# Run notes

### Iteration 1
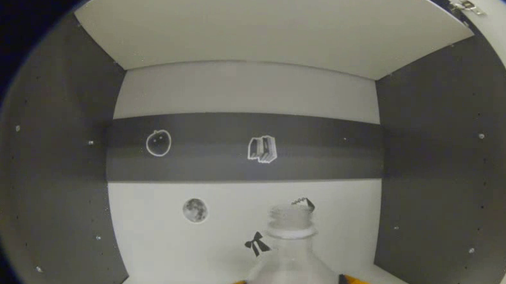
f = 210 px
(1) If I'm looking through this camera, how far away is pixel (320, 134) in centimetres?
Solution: The picture puts pixel (320, 134) at a depth of 33.2 cm.
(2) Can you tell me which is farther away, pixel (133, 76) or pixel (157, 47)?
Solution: Of the pair pixel (133, 76) and pixel (157, 47), the one farther out is pixel (133, 76).
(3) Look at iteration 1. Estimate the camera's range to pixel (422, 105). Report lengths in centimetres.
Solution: Along the camera's viewing axis, pixel (422, 105) is 23.8 cm out.
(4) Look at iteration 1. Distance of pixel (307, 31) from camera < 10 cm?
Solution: No

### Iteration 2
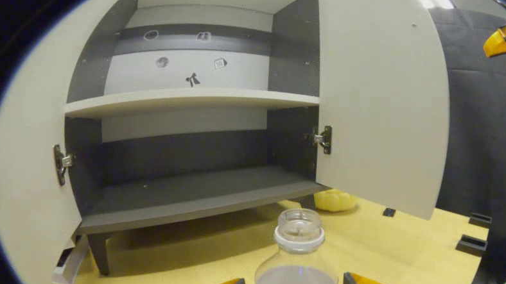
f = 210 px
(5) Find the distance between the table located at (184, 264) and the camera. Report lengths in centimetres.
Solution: The camera sees the table located at (184, 264) at a depth of 35.7 cm.
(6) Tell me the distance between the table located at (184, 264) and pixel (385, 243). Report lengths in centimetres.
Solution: A string stretched from the table located at (184, 264) to pixel (385, 243) would measure 46.4 cm.
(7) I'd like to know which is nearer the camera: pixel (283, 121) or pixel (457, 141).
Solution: The nearer to the camera, of pixel (283, 121) and pixel (457, 141), is pixel (283, 121).
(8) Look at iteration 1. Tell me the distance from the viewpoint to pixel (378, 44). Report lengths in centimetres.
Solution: From where the picture was taken, pixel (378, 44) is about 24.1 cm away.
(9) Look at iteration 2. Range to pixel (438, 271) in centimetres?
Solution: The picture puts pixel (438, 271) at a depth of 19.6 cm.
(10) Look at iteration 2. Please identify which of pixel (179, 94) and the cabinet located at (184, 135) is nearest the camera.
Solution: Weighing pixel (179, 94) against the cabinet located at (184, 135) for camera distance, the nearer is pixel (179, 94).
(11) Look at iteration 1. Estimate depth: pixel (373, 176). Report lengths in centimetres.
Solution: The distance from the camera to pixel (373, 176) is 32.9 cm.
